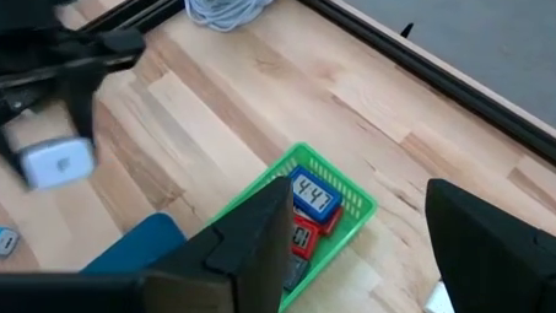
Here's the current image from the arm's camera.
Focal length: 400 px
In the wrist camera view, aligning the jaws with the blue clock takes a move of one inch to the left and seven inches down.
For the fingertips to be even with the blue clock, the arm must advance eleven inches.
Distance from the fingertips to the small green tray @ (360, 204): twelve inches.
